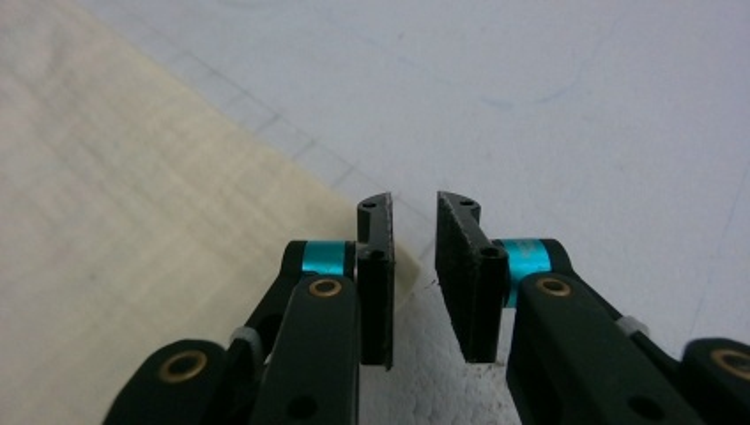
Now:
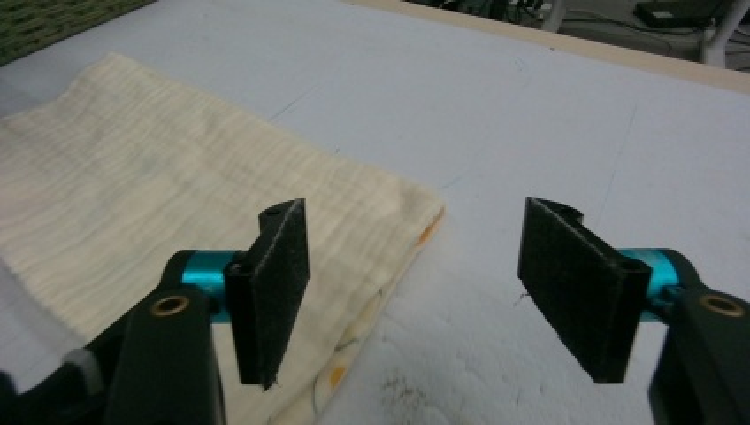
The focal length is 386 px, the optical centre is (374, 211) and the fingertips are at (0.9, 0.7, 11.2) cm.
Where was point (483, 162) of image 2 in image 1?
[592, 74]
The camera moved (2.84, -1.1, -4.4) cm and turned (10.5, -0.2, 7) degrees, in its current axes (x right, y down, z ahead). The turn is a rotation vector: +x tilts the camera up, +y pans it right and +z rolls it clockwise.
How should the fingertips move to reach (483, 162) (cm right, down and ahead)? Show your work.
Match in image 1: (592, 74)
Lens distortion: small
Corrected for the turn = (592, 74) rotated by (-10.5, 0.2, -7) degrees = (569, 125)
Disparity in x = 569 - 483 = 86 px
Pixels from centre = 569 - 374 = 195 px
Depth = (focal length * move right - pixels from centre * move ahead) / disparity = (386 * 2.84 - 195 * (-4.4)) / 86 = (1096.24 - (-858)) / 86 = 1954.24 / 86 = 22.7 cm
Right of the camera = (x - centre x) * depth / focal length = (483 - 374) * 22.7 / 386 = 6.4 cm
Down from the camera = (y - centre y) * depth / focal length = (162 - 211) * 22.7 / 386 = -2.9 cm
Offset = (right, down, depth) - fingertips = (6.4, -2.9, 22.7) - (0.9, 0.7, 11.2) = (5.5, -3.6, 11.5) cm
Between the fingers? no
